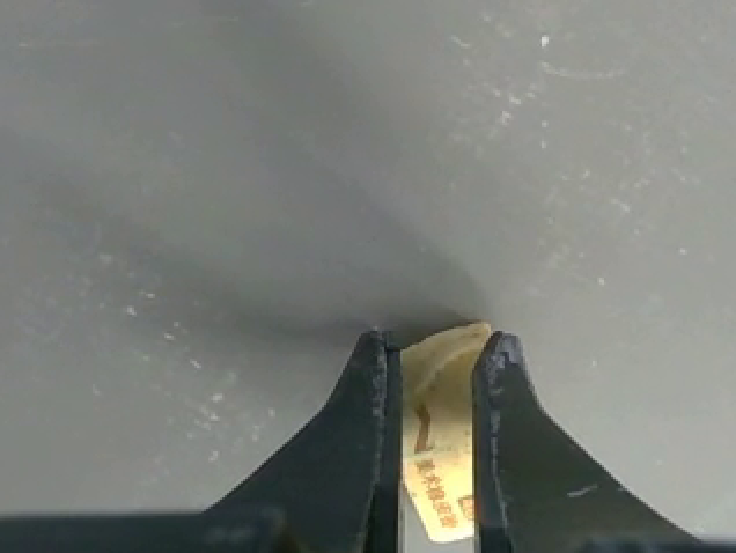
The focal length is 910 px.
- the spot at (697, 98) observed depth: 14.4 centimetres
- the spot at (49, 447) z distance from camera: 16.1 centimetres
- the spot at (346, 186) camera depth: 14.6 centimetres
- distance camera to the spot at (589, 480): 8.7 centimetres
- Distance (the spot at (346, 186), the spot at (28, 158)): 4.9 centimetres
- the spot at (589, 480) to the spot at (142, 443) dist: 9.6 centimetres
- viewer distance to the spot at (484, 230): 15.0 centimetres
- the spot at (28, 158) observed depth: 14.2 centimetres
